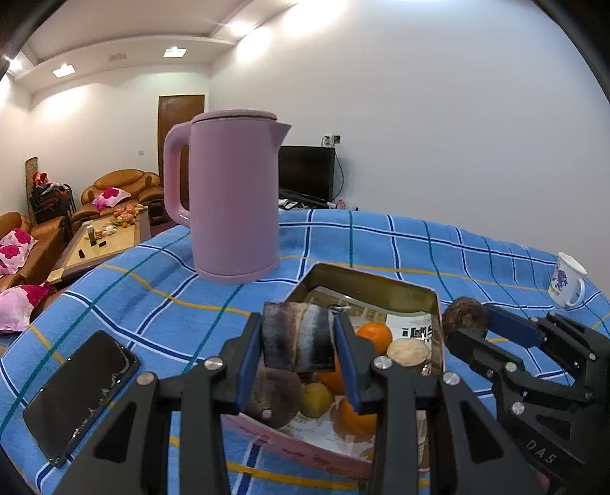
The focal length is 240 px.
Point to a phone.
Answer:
(82,394)

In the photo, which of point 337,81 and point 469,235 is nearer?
point 469,235

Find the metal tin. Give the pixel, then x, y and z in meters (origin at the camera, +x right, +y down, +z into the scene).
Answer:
(366,279), at (0.078, 0.022, 0.259)

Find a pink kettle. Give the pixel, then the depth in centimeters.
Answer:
(235, 198), 26.9 centimeters

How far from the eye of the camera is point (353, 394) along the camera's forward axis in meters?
0.07

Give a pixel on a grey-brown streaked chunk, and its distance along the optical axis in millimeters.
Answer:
[296,339], 103 millimeters

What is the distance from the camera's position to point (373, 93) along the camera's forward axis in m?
1.32

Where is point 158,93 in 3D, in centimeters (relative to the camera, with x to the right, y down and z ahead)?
(-240.2, -288.4, 267.8)

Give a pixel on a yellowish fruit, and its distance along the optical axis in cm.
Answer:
(317, 394), 14.6 cm

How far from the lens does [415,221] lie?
41.7 cm

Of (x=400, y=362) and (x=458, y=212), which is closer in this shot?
(x=400, y=362)

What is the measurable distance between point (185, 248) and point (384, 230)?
35.1 centimetres

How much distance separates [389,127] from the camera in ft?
4.42

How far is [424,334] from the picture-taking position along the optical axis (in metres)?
0.21

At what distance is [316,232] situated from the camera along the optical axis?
0.41m

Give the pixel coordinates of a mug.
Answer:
[566,280]

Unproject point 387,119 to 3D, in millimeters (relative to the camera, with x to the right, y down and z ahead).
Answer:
(624, -988, 1330)

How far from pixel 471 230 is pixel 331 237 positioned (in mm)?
1245

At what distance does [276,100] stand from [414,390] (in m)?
2.69

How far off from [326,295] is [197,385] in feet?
0.75

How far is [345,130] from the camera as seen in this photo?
5.303 feet

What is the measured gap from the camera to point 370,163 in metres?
1.55

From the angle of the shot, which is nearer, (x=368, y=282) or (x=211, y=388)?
(x=211, y=388)
